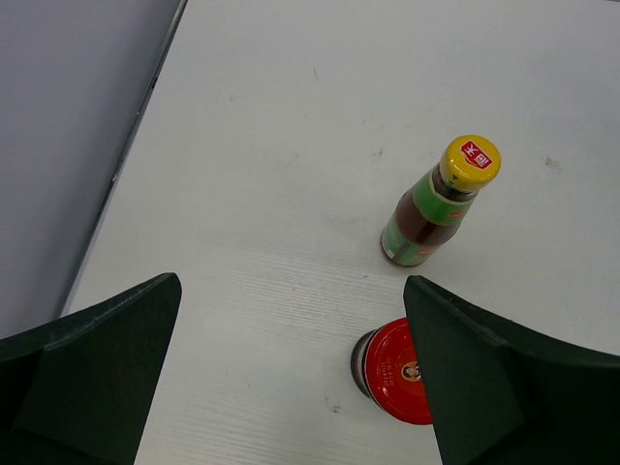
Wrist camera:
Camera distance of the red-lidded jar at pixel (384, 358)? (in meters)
Maybe 0.24 m.

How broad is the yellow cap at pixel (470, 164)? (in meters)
I'd say 0.03 m.

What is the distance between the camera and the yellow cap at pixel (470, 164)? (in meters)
Roughly 0.21 m.

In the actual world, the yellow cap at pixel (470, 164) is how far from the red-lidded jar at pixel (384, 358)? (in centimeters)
Just about 13 cm.

